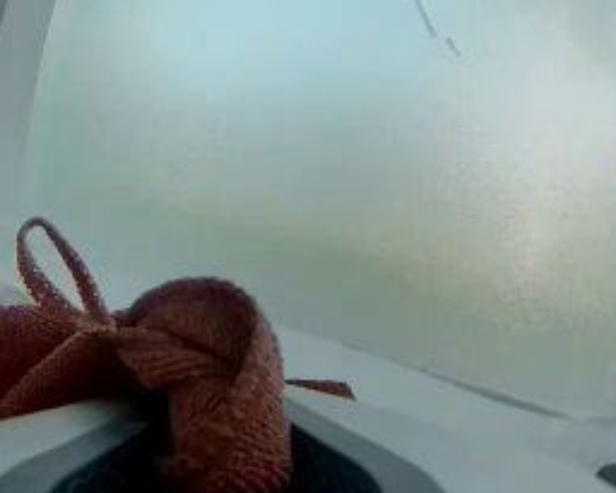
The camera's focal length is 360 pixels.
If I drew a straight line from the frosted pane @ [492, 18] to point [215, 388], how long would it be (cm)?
14.4 cm
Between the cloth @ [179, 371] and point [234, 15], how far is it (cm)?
12.8 cm
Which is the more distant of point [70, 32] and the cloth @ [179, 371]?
Point [70, 32]
